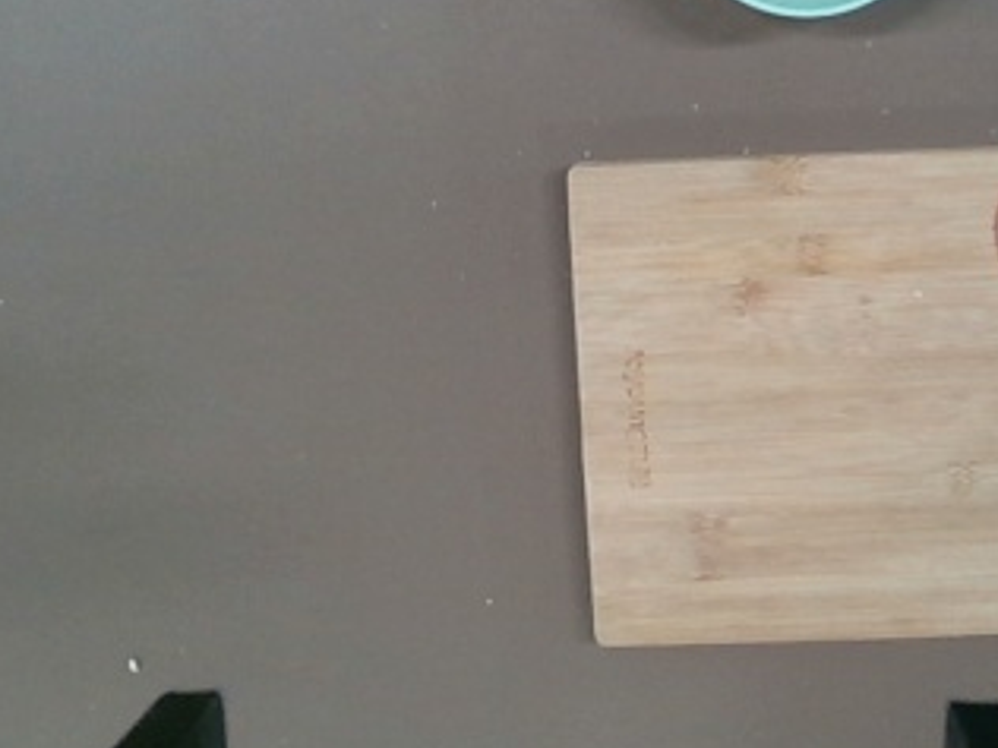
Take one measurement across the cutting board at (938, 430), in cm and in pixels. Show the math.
Physical size ~ 23.7 cm
Edge pixels: (928, 154), (946, 636)
Apparent size = sqrt((946 - 928)**2 + (636 - 154)**2) = 482 px
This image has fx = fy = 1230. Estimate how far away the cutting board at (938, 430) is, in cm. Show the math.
Depth = focal length * physical size / apparent size = 1230 * 23.7 / 482 = 60.5 cm
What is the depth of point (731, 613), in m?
0.60
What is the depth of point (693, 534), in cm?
58.9
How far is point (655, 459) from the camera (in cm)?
58.2
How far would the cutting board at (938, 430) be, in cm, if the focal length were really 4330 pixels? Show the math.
Depth = focal length * physical size / apparent size = 4330 * 23.7 / 482 = 212.9 cm
